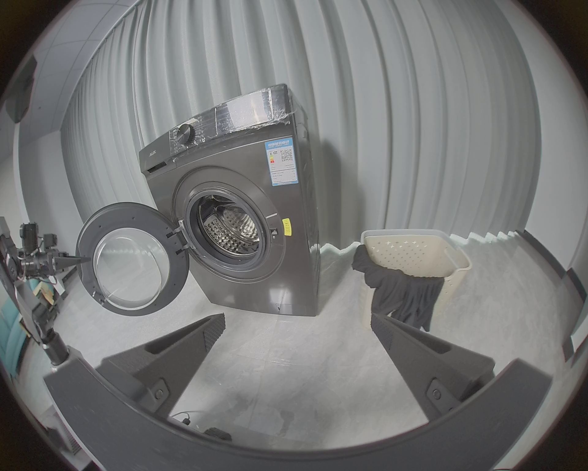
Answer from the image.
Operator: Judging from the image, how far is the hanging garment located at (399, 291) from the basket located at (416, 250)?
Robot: 0.339 m.
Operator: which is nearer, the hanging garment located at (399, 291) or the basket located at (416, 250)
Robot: The hanging garment.
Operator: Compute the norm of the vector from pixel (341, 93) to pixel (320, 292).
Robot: 1.054 m.
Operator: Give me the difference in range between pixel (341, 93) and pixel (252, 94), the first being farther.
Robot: 0.335 m.
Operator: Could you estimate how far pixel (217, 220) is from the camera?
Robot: 0.821 m.
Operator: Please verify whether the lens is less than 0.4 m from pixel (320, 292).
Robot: No.
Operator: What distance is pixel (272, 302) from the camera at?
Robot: 0.668 m.
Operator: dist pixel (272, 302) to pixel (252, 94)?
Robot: 0.734 m.
